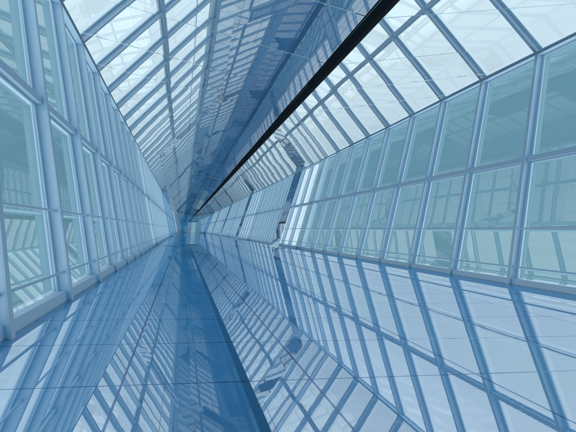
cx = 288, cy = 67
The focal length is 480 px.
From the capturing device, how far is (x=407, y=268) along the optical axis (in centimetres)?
1151

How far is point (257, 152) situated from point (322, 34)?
11496mm

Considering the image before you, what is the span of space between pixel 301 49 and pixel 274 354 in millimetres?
5277

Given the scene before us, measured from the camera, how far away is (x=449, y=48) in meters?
8.50

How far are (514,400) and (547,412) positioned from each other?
0.18 metres

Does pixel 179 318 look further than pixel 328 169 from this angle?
No

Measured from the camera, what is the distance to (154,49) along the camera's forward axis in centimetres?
958

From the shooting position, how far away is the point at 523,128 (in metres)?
43.1

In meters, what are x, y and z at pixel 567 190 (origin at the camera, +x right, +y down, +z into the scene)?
(24.58, 10.81, 41.92)

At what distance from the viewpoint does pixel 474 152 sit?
11.3 m

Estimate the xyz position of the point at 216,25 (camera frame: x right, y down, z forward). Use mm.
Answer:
(-1162, -695, 7774)

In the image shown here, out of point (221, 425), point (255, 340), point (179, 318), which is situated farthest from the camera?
point (179, 318)

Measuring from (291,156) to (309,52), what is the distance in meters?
14.0

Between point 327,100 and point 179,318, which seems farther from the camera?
point 327,100

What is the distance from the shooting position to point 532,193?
133 ft

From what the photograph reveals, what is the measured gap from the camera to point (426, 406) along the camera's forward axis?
2.26 m

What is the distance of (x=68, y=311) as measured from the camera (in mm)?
4521

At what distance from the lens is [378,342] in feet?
11.7

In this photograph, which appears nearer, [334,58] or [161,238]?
[334,58]

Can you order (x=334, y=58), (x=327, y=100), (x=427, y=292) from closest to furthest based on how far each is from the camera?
1. (x=427, y=292)
2. (x=334, y=58)
3. (x=327, y=100)

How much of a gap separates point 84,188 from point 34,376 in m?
5.22

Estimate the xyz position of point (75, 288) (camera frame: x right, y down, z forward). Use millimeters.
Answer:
(-2533, 2625, 5665)

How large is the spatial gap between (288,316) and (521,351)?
2.05 meters
